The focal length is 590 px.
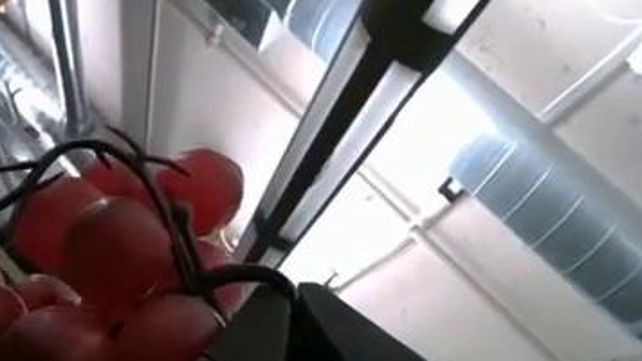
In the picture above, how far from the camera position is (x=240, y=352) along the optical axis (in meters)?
0.074

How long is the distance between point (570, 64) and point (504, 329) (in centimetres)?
166.6

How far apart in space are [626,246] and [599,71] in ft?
2.104

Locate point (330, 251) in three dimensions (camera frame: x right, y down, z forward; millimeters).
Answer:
(52, 482, 3976)

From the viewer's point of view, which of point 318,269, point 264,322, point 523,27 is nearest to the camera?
point 264,322

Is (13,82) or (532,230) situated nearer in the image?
(532,230)

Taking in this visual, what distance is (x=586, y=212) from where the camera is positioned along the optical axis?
187.2cm

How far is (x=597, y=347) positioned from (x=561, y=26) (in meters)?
1.682

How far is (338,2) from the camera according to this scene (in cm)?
183.6

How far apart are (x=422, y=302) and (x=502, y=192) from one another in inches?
70.40

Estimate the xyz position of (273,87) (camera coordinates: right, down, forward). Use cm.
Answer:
(-27.5, -51.0, 325.8)

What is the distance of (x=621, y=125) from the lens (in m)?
2.232

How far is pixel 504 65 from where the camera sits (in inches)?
93.62

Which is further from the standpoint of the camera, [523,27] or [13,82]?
[13,82]

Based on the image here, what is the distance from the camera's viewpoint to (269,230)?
2295 mm

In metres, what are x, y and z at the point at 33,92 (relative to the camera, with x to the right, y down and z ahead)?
(-2.512, -0.774, 4.828)

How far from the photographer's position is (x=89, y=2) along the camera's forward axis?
3.959 meters

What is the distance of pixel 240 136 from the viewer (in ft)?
12.265

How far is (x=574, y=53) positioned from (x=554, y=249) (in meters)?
0.699

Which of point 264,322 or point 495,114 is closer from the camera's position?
point 264,322

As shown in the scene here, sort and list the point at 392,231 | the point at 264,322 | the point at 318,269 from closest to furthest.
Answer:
the point at 264,322 < the point at 392,231 < the point at 318,269

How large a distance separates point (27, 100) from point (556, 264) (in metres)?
4.540

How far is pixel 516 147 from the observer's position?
1.912m
